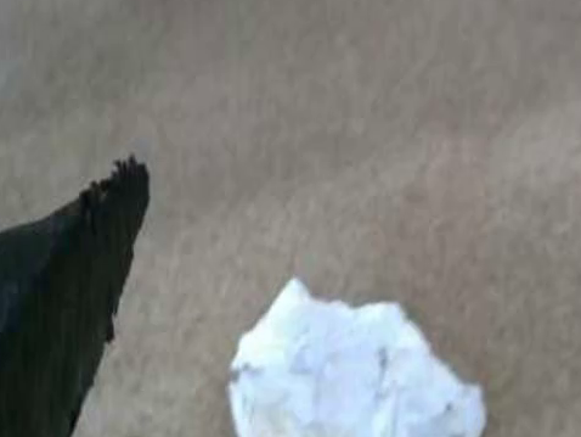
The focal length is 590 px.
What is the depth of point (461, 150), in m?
0.30
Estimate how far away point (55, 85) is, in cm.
36.0
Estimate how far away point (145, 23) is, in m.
0.37
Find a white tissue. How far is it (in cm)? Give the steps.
Pixel: (355, 421)
Edge pixels: (238, 432), (484, 420)
Span in pixels = √((484 − 238)² + (432 − 420)²) = 246 px
Real span ≈ 9.9 cm
Depth = focal length × real span ÷ span in pixels = 590 × 9.9 ÷ 246 = 23.7 cm
